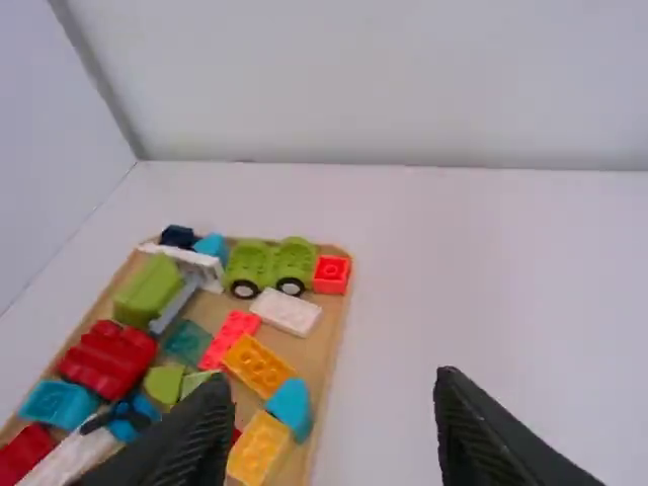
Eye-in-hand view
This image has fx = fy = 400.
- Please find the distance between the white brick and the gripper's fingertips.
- 28.9 cm
